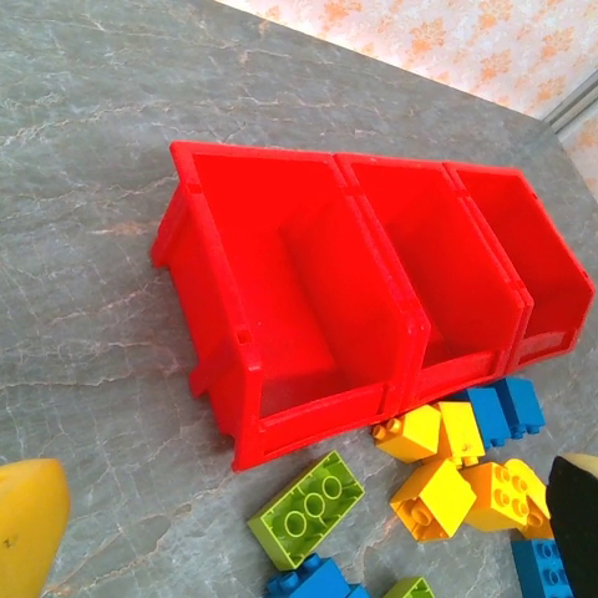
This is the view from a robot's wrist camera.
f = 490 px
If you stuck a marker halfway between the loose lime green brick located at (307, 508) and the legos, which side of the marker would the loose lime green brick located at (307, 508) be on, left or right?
left

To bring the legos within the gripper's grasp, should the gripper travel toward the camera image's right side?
yes

